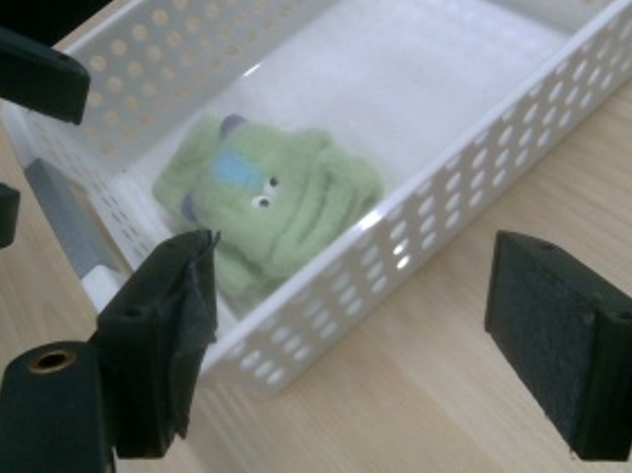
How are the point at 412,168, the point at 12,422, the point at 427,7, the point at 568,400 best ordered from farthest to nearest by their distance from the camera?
1. the point at 427,7
2. the point at 412,168
3. the point at 568,400
4. the point at 12,422

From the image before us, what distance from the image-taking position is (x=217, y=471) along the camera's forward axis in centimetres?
21.7

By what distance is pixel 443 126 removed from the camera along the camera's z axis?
0.893 feet

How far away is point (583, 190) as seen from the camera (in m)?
0.231

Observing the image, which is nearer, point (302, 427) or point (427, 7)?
point (302, 427)

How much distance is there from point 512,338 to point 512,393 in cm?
12.4

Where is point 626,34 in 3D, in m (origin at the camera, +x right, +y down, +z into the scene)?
(0.130, -0.085, 0.203)

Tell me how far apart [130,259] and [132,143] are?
11.9 cm

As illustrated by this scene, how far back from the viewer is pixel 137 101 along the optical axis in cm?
30.1

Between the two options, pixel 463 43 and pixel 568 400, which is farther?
pixel 463 43

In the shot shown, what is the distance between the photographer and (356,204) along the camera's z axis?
217 millimetres

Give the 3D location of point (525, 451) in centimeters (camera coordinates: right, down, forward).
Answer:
(8.1, 8.3, 18.9)

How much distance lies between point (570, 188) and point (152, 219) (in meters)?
0.230

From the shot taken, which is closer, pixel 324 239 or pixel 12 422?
pixel 12 422

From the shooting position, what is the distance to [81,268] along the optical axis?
18.5 cm

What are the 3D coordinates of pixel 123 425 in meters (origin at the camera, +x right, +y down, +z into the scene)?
(-0.027, 0.027, 0.069)

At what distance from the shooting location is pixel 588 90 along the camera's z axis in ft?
0.713

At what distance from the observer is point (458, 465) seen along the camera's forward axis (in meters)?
0.193

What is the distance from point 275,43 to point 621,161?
0.227 meters

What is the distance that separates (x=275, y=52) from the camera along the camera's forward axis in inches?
13.37

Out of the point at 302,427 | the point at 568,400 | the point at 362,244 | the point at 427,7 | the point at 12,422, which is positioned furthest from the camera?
the point at 427,7

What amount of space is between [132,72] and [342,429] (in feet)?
0.768
